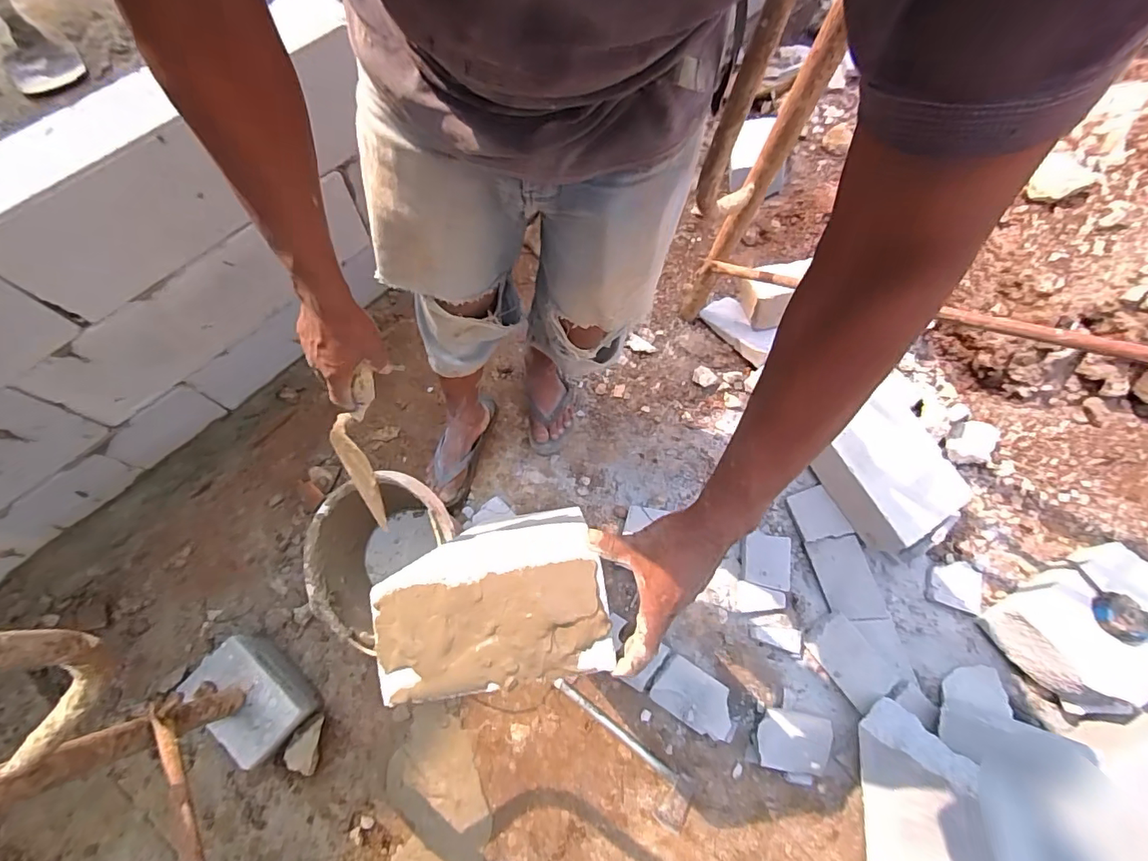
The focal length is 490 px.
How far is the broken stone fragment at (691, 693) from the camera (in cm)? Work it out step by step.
Edge pixels: (654, 681), (733, 735)
Physical size ~ 18.8 cm
Size in the image = sqrt((733 - 654)**2 + (735 - 681)**2) = 96 px
Depth = focal length * physical size / size in the image = 490 * 18.8 / 96 = 96.0 cm
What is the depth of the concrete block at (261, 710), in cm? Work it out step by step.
Edge pixels: (212, 651), (287, 740)
Physical size ~ 22.4 cm
Size in the image = sqrt((287 - 212)**2 + (740 - 651)**2) = 116 px
Depth = focal length * physical size / size in the image = 490 * 22.4 / 116 = 94.6 cm
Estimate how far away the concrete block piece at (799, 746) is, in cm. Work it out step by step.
Edge pixels: (756, 739), (833, 739)
Physical size ~ 14.8 cm
Size in the image = 833 - 756 = 77 px
Depth = focal length * physical size / size in the image = 490 * 14.8 / 77 = 94.2 cm
